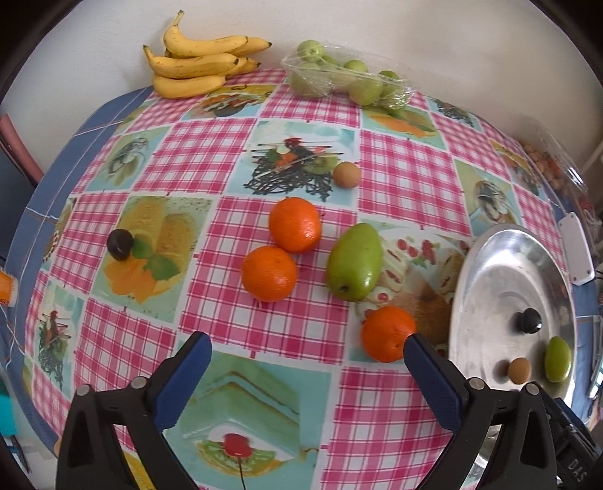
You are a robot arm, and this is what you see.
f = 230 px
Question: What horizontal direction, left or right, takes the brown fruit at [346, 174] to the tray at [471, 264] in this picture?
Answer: Right

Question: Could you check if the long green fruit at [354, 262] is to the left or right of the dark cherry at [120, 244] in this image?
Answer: Right

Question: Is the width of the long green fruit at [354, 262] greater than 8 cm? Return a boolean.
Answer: False

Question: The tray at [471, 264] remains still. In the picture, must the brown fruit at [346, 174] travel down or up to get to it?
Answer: Down

